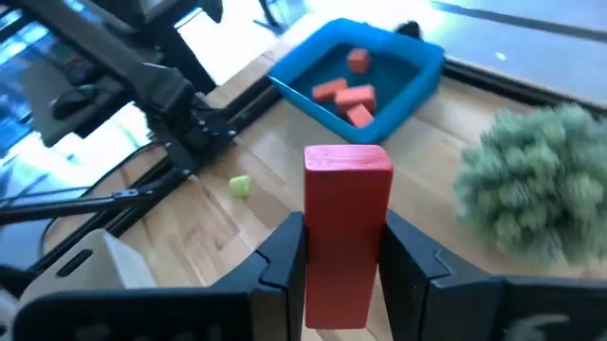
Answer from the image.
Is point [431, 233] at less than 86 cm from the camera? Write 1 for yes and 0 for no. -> 1
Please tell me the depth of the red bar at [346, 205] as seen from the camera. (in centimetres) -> 8.7 cm
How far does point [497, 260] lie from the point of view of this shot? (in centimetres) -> 32.8 cm
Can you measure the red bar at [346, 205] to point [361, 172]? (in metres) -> 0.011 m
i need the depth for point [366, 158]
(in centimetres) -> 8.7 cm
